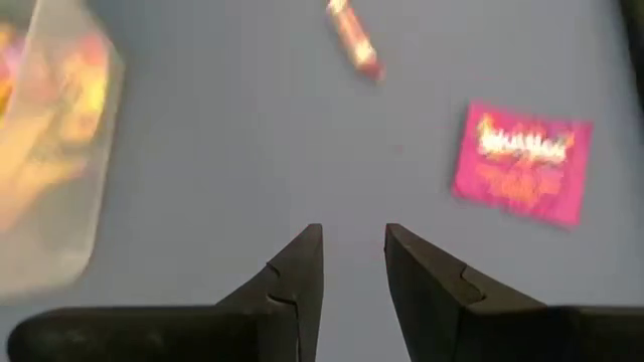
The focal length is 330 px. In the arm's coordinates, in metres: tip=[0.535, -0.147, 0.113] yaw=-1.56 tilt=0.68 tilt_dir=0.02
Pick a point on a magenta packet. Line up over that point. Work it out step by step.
Magenta packet: pixel (524, 151)
Spot straight below the gripper: (341, 262)
Gap right in the picture ≈ 0.128 m
Gap up in the picture ≈ 0.075 m
Picture right, in the arm's axes = (cos(yaw), sin(yaw)) = (cos(-1.56), sin(-1.56)) = (0.011, -1.000)
Picture up, in the arm's axes = (-sin(yaw), cos(yaw)) = (1.000, 0.011)
Move = gap right * picture right + gap up * picture up = 0.128 * (0.011, -1.000) + 0.075 * (1.000, 0.011) = (0.076, -0.127) m
Target = tip + move = (0.535, -0.147) + (0.076, -0.127) = (0.611, -0.274) m
Distance to move = sqrt(0.076^2 + (-0.127)^2) = 0.148 m
Lined up already (within 0.02 m)? 0.148 >= 0.02, so no
